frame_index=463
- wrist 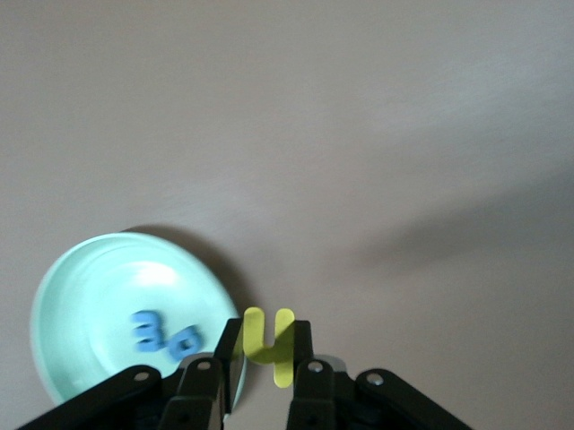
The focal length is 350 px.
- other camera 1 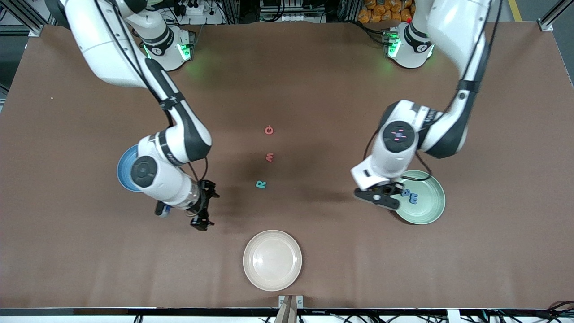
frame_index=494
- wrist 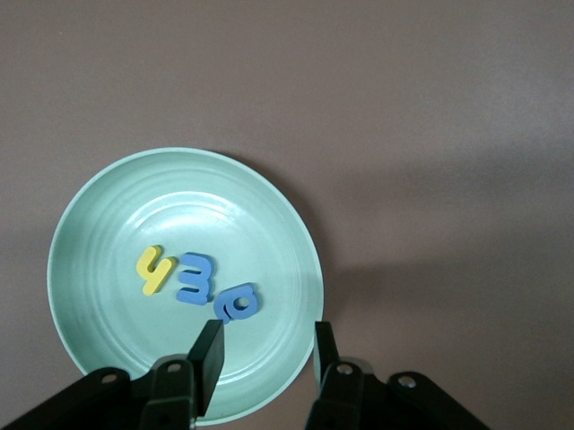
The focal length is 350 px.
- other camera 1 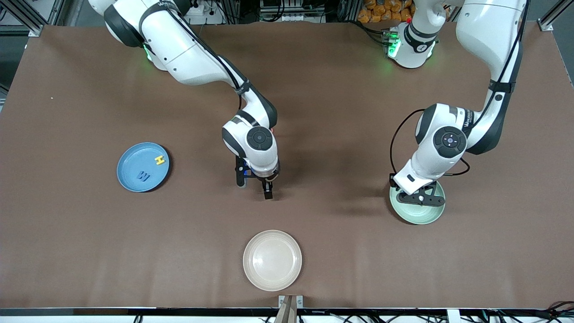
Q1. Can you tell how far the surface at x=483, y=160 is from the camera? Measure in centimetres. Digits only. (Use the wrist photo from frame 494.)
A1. 24.0

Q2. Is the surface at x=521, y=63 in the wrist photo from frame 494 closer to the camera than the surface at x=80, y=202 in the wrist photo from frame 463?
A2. yes

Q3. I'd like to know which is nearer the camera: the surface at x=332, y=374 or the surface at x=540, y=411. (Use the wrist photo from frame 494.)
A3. surface at x=332, y=374

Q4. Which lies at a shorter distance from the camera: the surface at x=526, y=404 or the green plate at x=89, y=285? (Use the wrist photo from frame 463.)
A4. surface at x=526, y=404

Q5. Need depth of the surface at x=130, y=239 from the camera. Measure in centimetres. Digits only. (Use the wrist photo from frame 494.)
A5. 26.5

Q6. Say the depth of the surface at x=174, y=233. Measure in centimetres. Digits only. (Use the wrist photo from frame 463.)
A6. 30.9

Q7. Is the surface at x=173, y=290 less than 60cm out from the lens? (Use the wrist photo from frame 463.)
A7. yes

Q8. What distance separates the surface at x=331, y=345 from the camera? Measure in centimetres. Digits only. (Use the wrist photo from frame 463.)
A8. 29.5

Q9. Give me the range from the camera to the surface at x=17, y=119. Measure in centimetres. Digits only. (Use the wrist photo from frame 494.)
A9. 26.9

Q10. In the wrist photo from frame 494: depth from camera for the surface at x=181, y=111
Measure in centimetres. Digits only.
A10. 25.6

